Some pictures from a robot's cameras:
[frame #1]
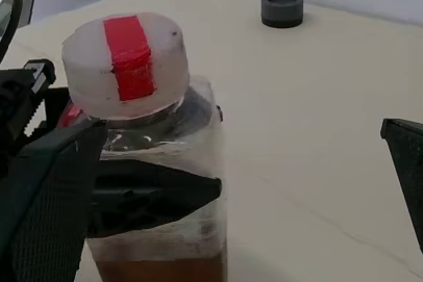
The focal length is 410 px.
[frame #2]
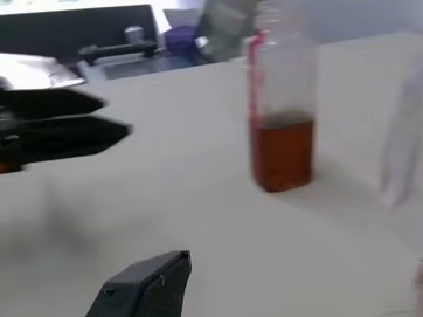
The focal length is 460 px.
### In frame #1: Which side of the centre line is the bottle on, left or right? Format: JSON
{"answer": "left"}

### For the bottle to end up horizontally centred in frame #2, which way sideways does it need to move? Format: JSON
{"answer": "left"}

